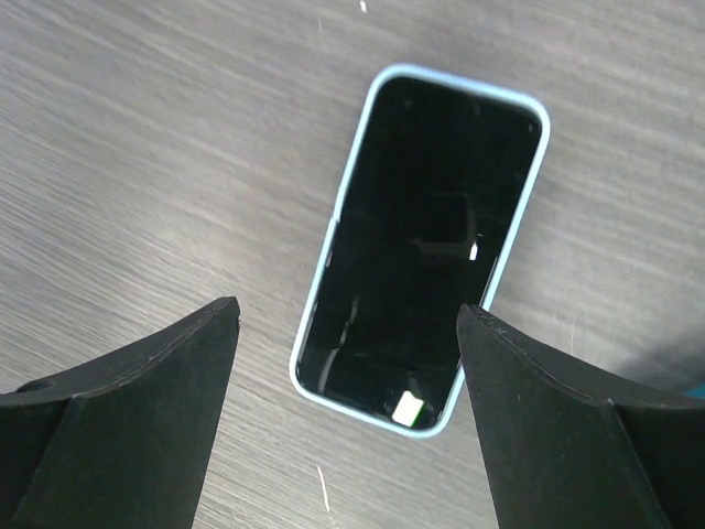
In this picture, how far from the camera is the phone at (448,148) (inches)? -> 7.0 inches
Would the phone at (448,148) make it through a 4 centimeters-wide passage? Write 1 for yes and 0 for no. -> 0
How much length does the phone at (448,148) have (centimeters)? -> 15.5 centimeters
